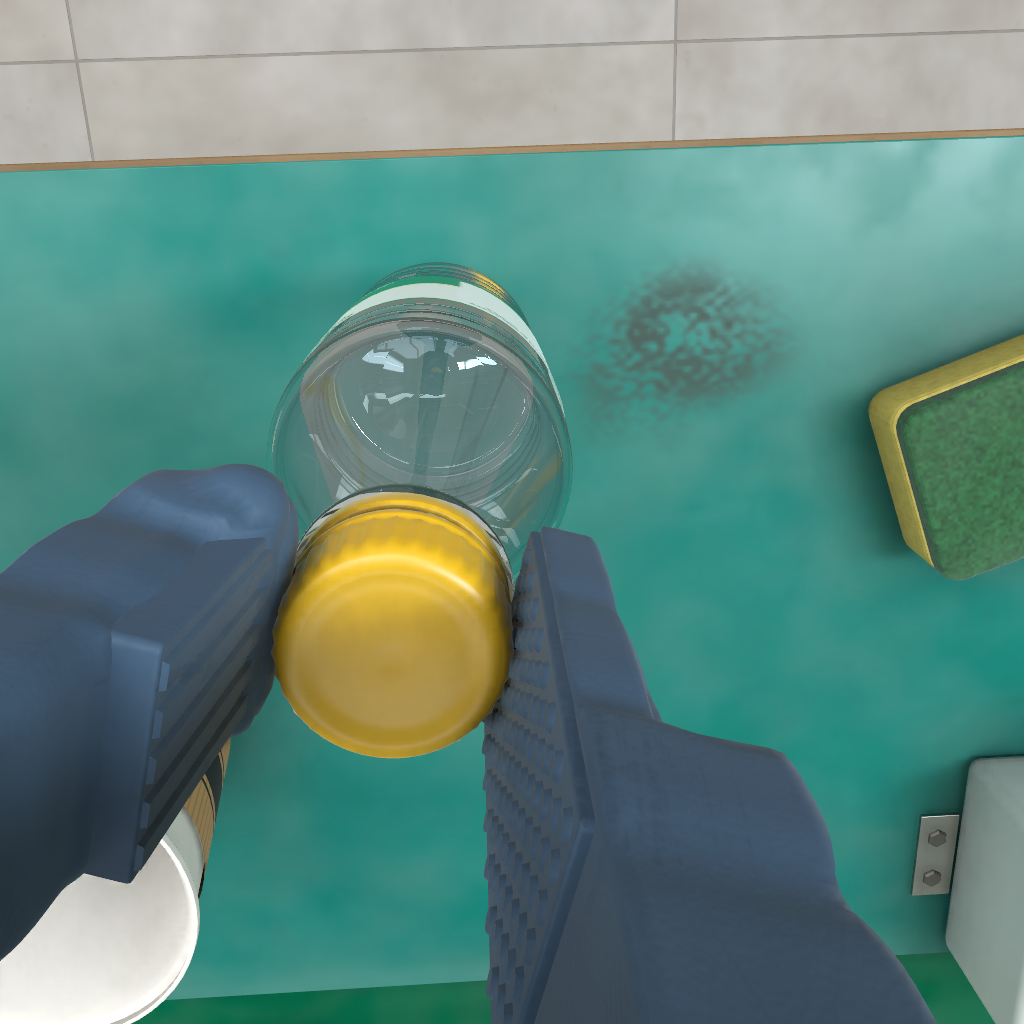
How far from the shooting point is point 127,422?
1.086ft

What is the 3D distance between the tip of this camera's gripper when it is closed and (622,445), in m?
0.21

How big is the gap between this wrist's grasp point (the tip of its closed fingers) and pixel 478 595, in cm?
2.4

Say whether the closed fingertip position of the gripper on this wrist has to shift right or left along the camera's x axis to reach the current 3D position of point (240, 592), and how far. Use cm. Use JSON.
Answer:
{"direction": "left", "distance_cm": 2.9}

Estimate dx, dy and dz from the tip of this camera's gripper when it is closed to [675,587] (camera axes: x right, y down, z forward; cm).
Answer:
(6.2, 1.2, 21.7)

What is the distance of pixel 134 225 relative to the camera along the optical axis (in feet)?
1.02

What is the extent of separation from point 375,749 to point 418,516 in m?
0.03

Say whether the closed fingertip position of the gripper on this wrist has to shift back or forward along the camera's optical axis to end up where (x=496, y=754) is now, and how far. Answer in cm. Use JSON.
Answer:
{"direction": "back", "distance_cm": 2.3}

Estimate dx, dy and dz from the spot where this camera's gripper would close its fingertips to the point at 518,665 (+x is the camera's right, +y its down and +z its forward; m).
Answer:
(0.002, 0.003, -0.023)

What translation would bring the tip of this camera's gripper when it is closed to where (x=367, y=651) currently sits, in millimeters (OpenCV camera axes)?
(-17, 1, -22)

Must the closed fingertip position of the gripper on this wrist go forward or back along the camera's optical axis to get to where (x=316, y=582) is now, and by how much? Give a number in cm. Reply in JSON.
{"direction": "back", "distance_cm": 2.5}

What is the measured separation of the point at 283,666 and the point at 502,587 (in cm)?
3.0

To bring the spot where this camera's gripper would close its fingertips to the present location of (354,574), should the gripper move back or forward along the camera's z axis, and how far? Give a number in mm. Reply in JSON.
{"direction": "back", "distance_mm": 25}

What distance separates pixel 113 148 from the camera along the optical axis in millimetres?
993

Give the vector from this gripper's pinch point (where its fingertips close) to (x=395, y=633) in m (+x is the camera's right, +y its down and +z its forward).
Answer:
(-0.013, -0.001, -0.022)

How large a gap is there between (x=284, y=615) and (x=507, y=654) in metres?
0.03

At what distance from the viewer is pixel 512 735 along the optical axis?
0.11 m

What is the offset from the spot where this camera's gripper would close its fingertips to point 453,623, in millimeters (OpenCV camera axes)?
(-6, -2, -22)

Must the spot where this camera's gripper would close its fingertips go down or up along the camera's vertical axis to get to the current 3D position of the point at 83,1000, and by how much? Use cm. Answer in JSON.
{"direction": "down", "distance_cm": 12.7}

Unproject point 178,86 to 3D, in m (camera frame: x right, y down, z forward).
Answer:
(-0.336, -0.429, 0.977)
